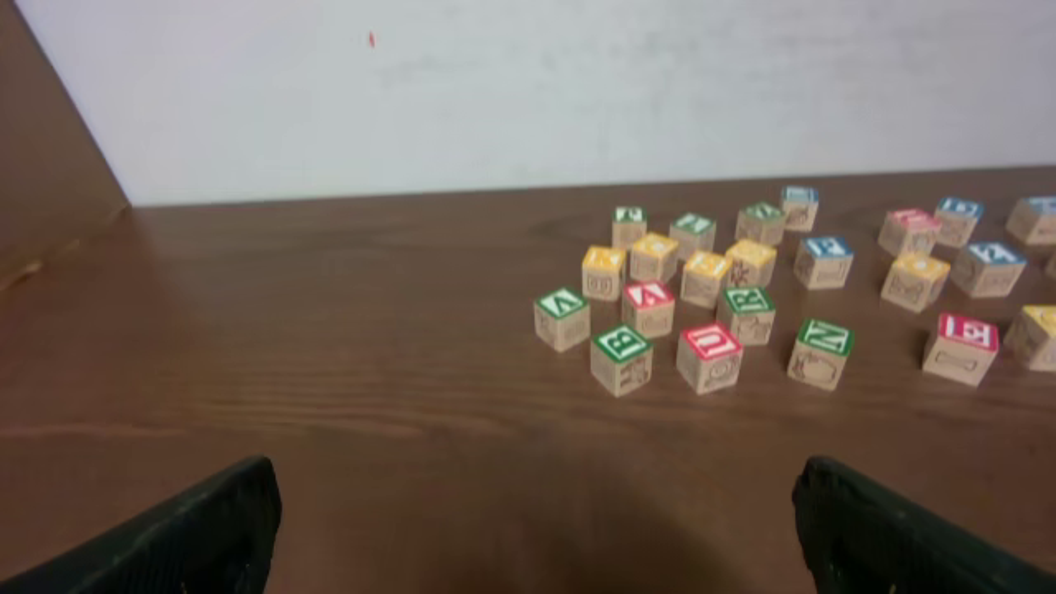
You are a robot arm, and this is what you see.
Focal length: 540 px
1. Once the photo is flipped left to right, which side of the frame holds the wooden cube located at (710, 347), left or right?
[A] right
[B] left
B
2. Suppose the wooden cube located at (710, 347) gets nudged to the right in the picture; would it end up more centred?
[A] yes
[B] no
B
